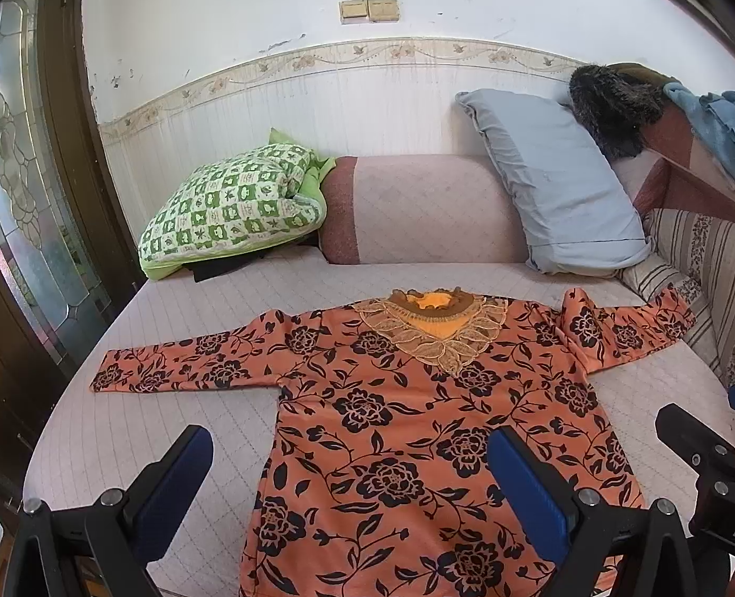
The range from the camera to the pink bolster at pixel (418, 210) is 74.9 cm.
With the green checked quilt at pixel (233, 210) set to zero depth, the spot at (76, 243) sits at 13.5 cm.
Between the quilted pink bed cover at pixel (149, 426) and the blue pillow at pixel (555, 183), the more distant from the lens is the blue pillow.
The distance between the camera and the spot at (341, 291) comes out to 67.6 cm.
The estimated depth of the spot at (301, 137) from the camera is 93.7 cm.
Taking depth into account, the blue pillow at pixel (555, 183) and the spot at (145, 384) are 91.7 cm apart.
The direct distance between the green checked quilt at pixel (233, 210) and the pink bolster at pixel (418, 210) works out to 42.0 cm.
